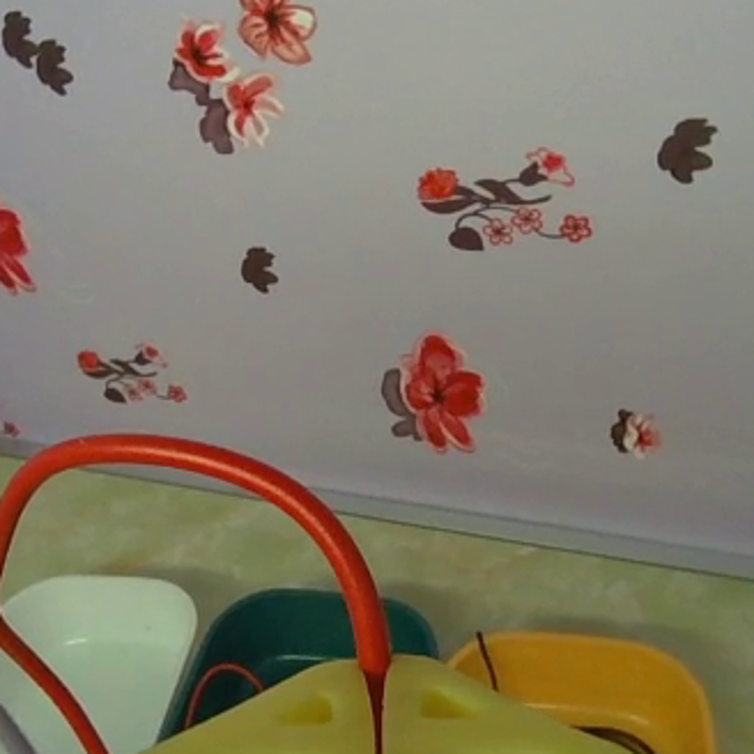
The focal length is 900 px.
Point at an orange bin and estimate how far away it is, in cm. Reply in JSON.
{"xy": [621, 690], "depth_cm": 58.4}
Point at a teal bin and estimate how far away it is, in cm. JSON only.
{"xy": [274, 633], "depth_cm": 65.3}
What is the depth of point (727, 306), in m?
0.595
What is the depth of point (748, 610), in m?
0.653
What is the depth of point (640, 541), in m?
0.729
